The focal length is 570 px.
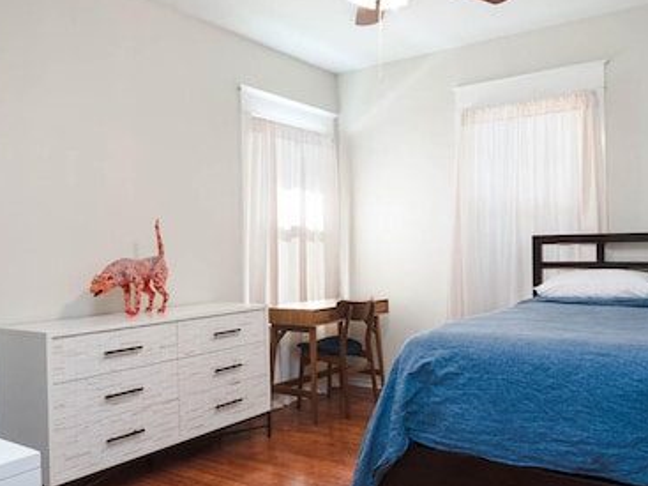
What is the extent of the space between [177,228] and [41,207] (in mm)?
796

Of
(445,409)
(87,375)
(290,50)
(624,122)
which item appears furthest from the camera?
(290,50)

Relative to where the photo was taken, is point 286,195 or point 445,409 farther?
point 286,195

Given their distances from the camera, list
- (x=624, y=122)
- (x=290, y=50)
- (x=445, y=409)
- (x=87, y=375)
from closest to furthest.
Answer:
(x=445, y=409)
(x=87, y=375)
(x=624, y=122)
(x=290, y=50)

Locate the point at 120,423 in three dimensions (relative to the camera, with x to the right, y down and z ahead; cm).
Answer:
(-93, 83, 273)

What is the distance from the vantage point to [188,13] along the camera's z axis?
12.0 feet

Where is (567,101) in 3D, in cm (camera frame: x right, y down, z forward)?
(161, -93, 368)

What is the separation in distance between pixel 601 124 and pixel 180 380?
296 cm

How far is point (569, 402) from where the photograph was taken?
1.72 m

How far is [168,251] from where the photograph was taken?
352cm

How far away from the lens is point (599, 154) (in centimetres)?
357

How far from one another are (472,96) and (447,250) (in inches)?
44.8

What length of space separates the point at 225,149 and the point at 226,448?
1.88 m

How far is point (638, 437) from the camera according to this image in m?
1.60

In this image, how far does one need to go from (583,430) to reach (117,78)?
2.91m

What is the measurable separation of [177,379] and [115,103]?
154cm

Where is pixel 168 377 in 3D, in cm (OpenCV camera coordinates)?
(-77, 68, 296)

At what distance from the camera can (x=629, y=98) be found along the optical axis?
349cm

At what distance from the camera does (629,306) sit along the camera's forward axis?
2.86m

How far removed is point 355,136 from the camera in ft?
15.8

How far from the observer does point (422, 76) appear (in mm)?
4408

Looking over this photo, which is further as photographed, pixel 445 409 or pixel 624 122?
pixel 624 122
